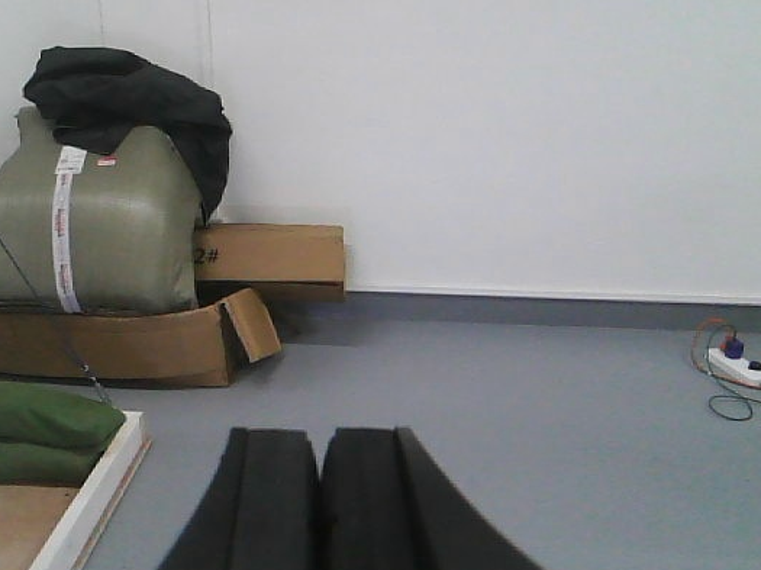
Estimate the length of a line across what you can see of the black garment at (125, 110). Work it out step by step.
Physical size ≈ 60.5 cm
Opposite edges: (38, 65), (228, 164)
Apparent size = √((228 - 38)² + (164 - 65)²) = 214 px
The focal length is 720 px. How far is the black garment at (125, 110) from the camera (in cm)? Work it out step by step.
Depth = focal length · physical size / apparent size = 720 · 60.5 / 214 = 203.6 cm
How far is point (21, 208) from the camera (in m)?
1.920
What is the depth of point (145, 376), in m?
2.002
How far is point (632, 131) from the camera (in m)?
2.227
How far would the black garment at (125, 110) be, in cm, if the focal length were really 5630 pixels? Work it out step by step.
Depth = focal length · physical size / apparent size = 5630 · 60.5 / 214 = 1591.7 cm
